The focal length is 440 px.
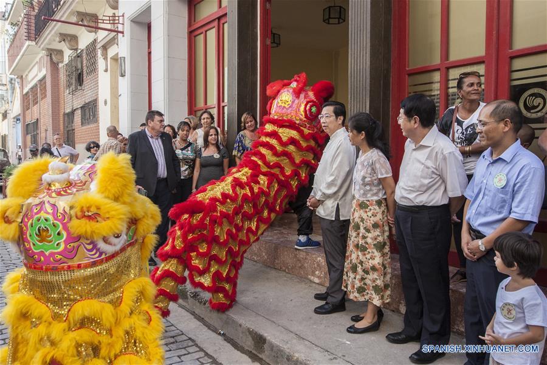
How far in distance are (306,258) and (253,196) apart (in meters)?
1.05

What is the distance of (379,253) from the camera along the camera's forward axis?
3.10m

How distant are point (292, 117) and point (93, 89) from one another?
406 inches

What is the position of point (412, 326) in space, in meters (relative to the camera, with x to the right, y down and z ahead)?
(0.96, 1.00, 3.01)

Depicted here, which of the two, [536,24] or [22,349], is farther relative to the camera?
[536,24]

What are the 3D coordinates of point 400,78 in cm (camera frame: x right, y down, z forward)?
(125, -103, 432)

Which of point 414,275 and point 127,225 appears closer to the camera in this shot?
point 127,225

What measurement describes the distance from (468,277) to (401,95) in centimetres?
225

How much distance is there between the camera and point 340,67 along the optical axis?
509 inches

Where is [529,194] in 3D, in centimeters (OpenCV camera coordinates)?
(129, 6, 220)

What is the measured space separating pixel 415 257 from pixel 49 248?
2080 mm

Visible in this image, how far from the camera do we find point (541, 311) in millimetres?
2049

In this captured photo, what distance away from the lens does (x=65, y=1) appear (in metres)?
12.3

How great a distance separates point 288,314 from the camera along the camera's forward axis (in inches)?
145

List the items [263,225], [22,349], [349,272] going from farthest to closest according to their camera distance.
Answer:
1. [263,225]
2. [349,272]
3. [22,349]

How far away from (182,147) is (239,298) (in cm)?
254

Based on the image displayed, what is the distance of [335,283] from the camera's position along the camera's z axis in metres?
3.58

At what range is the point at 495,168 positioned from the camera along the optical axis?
2355mm

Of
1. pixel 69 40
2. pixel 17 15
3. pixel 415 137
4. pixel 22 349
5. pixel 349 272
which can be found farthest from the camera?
pixel 17 15

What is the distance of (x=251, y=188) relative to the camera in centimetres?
381

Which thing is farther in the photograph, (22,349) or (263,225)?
(263,225)

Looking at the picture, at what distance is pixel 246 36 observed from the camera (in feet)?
20.9

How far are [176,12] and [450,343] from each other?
7.15 m
